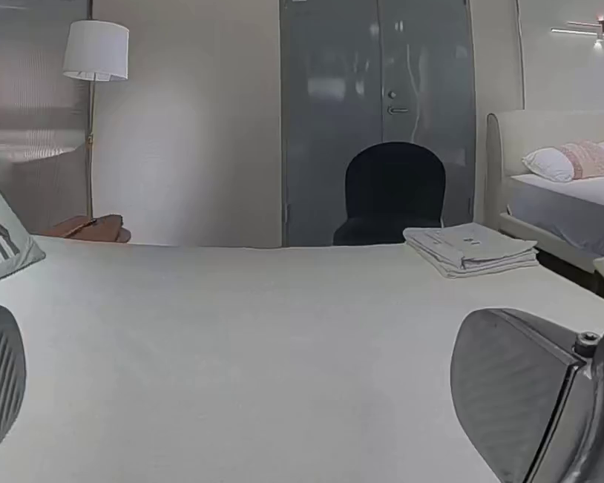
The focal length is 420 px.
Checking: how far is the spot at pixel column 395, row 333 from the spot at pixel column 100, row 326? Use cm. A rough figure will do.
58 cm
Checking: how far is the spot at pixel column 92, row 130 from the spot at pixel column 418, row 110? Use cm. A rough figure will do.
238 cm
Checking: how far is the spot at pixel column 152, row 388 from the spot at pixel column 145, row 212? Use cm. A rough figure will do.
246 cm
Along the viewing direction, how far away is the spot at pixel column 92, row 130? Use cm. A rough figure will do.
268 cm
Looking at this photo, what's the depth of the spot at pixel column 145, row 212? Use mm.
2887 mm
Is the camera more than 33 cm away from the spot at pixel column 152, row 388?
yes
